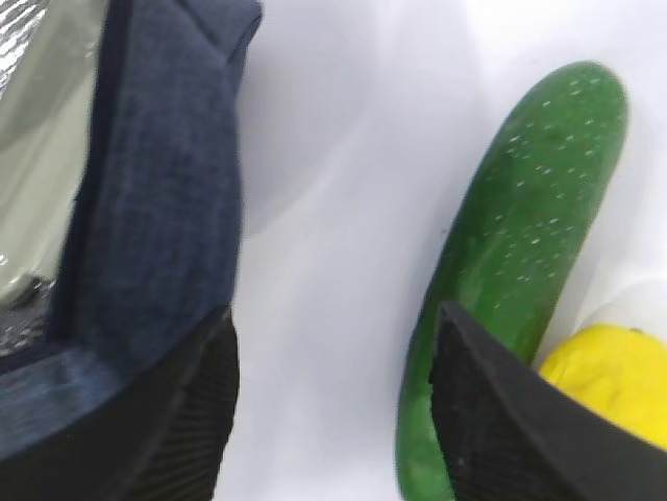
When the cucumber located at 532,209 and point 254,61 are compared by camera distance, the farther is point 254,61.
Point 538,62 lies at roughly 21.2 centimeters from the camera.
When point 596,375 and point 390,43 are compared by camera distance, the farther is point 390,43.
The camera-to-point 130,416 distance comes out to 7.4 centimeters.
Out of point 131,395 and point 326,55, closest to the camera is point 131,395.
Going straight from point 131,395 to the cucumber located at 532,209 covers 13.4 centimeters.
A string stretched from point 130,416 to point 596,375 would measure 13.5 centimeters.
